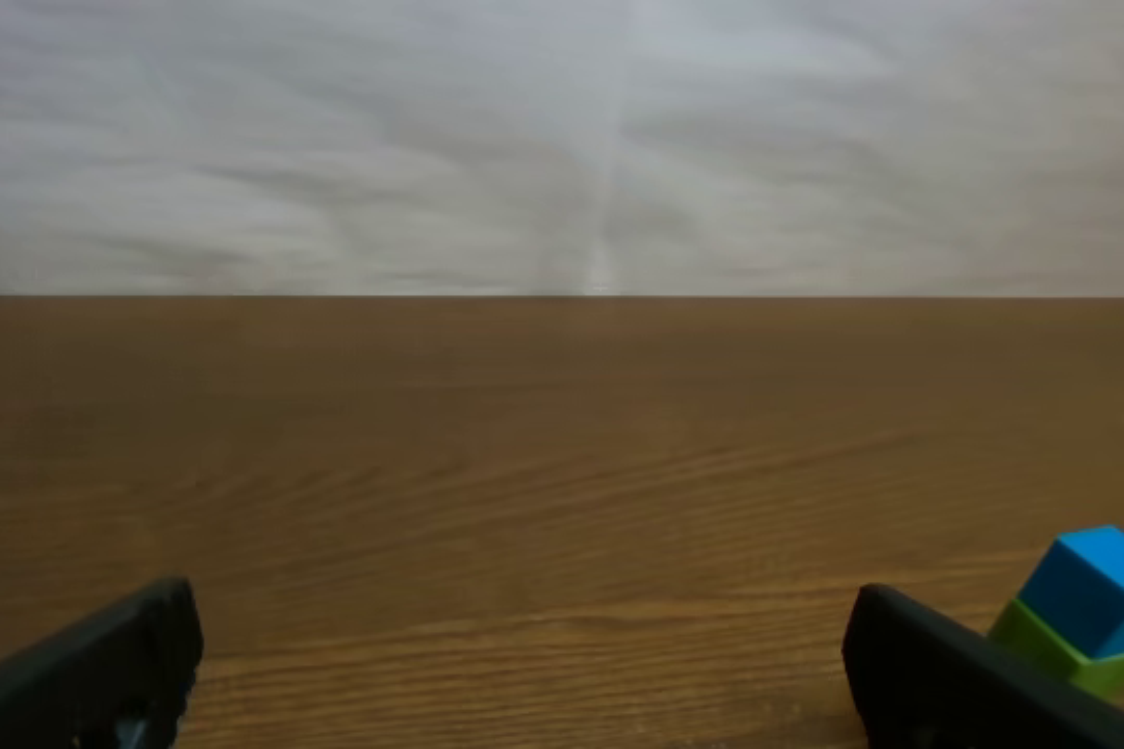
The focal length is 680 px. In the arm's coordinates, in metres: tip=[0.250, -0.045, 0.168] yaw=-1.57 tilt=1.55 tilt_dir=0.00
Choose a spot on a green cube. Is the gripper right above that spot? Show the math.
Green cube: pixel (1060, 650)
Where the gripper would land: below the picture
Error right in the picture ≈ 0.182 m
Error up in the picture ≈ 0.094 m
Picture right, in the arm's axes = (cos(yaw), sin(yaw)) = (cos(-1.57), sin(-1.57)) = (0.001, -1.000)
Picture up, in the arm's axes = (-sin(yaw), cos(yaw)) = (1.000, 0.001)
Move = error right · picture right + error up · picture up = 0.182 · (0.001, -1.000) + 0.094 · (1.000, 0.001) = (0.094, -0.182) m
Goal = tip + move = (0.250, -0.045) + (0.094, -0.182) = (0.344, -0.227) m
Length of the move = √(0.094² + (-0.182)²) = 0.205 m
Lined up (within 0.02 m)? 0.205 ≥ 0.02, so no
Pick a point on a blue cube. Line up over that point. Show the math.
Blue cube: pixel (1110, 589)
Where the gripper would land: below the picture
Error right in the picture ≈ 0.183 m
Error up in the picture ≈ 0.093 m
Picture right, in the arm's axes = (cos(yaw), sin(yaw)) = (cos(-1.57), sin(-1.57)) = (0.001, -1.000)
Picture up, in the arm's axes = (-sin(yaw), cos(yaw)) = (1.000, 0.001)
Move = error right · picture right + error up · picture up = 0.183 · (0.001, -1.000) + 0.093 · (1.000, 0.001) = (0.093, -0.183) m
Goal = tip + move = (0.250, -0.045) + (0.093, -0.183) = (0.343, -0.228) m
Length of the move = √(0.093² + (-0.183)²) = 0.205 m
Lined up before moving (within 0.02 m)? 0.205 ≥ 0.02, so no
